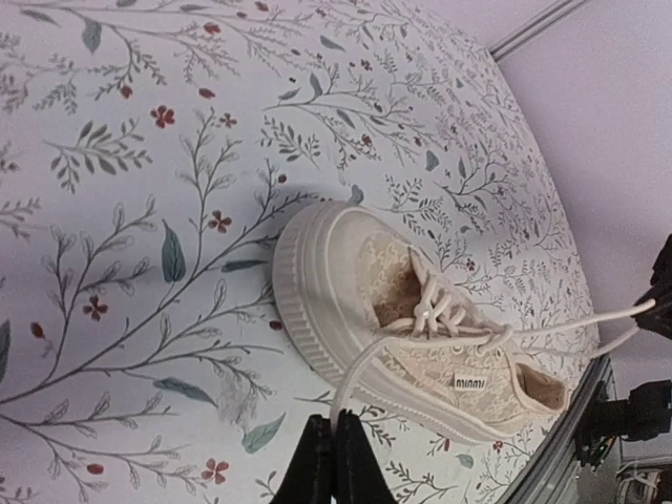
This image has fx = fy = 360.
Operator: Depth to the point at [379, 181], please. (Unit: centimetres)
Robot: 29.8 cm.
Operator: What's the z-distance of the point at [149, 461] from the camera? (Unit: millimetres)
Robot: 138 mm.
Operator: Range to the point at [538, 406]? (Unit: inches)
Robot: 8.2 in.
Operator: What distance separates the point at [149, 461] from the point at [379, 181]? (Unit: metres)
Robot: 0.261 m.
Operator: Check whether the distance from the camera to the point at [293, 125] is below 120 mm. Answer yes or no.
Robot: No.
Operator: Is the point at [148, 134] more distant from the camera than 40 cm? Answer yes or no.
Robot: No.
